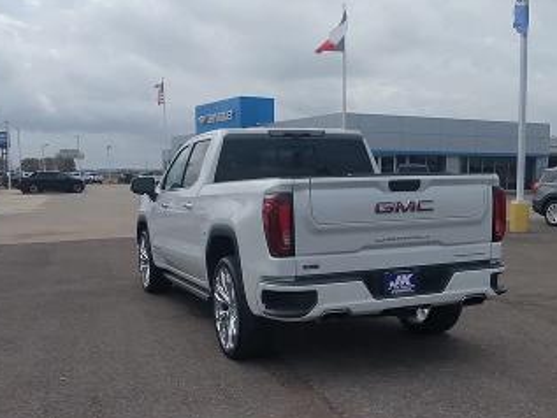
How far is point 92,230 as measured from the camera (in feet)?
61.5

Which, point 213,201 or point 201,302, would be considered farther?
point 201,302

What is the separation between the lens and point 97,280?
1028 cm

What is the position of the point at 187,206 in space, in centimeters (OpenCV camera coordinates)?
(-89, -2, 703)

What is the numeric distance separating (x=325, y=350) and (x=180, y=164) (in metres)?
2.95

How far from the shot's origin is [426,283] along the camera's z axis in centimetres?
540

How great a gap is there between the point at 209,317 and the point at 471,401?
3535 mm

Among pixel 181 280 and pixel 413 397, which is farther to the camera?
pixel 181 280

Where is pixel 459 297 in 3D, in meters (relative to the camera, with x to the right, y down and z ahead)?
(1.39, 0.68, 5.46)

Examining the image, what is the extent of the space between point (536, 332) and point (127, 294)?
497 cm

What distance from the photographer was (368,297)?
16.9 ft

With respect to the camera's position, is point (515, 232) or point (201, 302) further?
point (515, 232)

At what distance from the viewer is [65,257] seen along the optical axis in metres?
13.1

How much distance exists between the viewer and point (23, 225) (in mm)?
20747

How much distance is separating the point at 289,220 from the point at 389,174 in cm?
90

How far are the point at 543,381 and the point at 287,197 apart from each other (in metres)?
2.26

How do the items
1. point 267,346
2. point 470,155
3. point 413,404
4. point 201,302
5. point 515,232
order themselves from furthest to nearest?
point 470,155 > point 515,232 > point 201,302 > point 267,346 > point 413,404

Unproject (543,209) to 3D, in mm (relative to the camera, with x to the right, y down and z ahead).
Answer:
(7055, 27, 18975)

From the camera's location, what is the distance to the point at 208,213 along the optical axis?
630 centimetres

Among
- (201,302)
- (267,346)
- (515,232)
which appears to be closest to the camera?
(267,346)

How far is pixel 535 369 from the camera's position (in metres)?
5.39

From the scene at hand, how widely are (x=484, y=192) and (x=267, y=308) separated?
6.41ft

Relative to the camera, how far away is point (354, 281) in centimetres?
513
